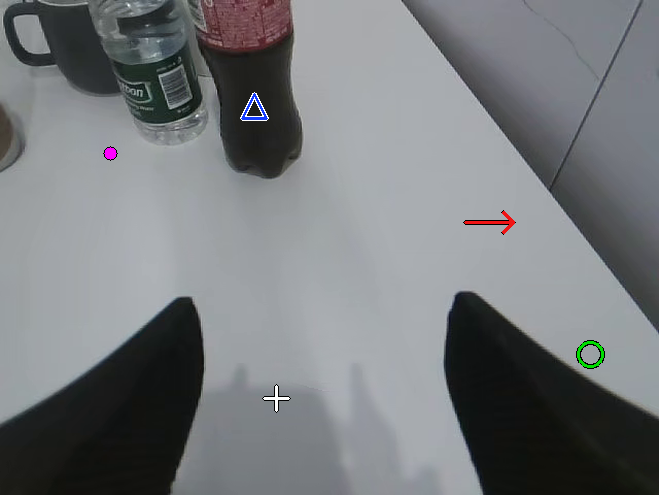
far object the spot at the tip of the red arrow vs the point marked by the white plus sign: The spot at the tip of the red arrow.
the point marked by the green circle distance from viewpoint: 286 millimetres.
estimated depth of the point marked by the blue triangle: 321 millimetres.
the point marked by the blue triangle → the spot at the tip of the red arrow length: 187 millimetres.
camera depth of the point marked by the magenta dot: 383 millimetres.
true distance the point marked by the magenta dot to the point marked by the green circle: 350 millimetres.
